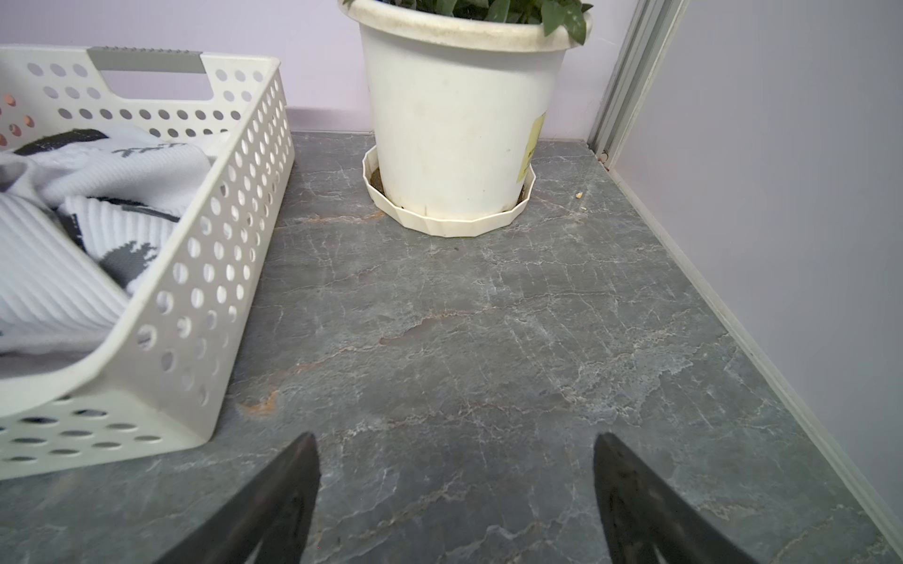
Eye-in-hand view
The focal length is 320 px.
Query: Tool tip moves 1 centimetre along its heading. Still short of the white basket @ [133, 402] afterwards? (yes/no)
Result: yes
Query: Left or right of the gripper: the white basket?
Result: left
